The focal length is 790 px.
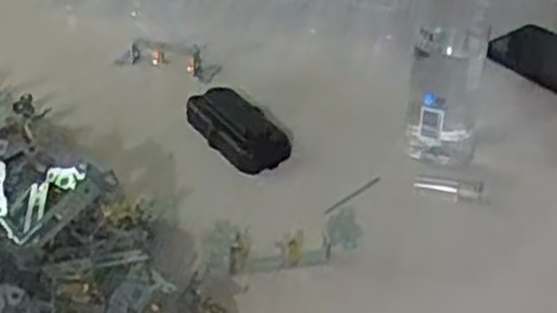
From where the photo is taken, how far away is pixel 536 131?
712 mm

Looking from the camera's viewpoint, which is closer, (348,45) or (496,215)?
(496,215)

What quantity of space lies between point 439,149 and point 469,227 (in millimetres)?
88

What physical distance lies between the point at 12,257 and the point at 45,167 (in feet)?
0.31

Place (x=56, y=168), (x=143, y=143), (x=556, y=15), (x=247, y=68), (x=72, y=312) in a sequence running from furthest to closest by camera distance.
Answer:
(x=556, y=15)
(x=247, y=68)
(x=143, y=143)
(x=56, y=168)
(x=72, y=312)

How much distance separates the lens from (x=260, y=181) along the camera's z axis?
25.16 inches

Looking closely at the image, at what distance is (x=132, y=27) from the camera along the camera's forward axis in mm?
848

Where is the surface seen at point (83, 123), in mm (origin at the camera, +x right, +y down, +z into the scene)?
(-180, -31, 722)

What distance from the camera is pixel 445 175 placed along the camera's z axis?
645mm

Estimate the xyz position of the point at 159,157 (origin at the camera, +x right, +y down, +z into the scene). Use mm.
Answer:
(-102, 1, 672)

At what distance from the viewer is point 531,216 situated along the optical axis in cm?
62.6

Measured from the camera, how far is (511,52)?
79.3 centimetres

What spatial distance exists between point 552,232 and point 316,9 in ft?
1.38

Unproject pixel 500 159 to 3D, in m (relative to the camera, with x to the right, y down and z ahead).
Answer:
(0.188, 0.002, 0.677)

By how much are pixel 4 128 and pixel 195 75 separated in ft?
0.63

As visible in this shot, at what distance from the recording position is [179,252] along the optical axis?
0.58 metres

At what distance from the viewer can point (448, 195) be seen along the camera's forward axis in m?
0.62

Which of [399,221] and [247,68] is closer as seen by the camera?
[399,221]

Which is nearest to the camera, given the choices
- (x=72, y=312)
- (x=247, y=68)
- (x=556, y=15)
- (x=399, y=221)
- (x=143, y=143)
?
(x=72, y=312)

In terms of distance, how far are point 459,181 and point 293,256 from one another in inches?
6.09

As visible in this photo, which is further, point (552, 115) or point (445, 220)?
point (552, 115)

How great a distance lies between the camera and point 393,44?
32.10 inches

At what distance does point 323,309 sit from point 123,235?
0.15m
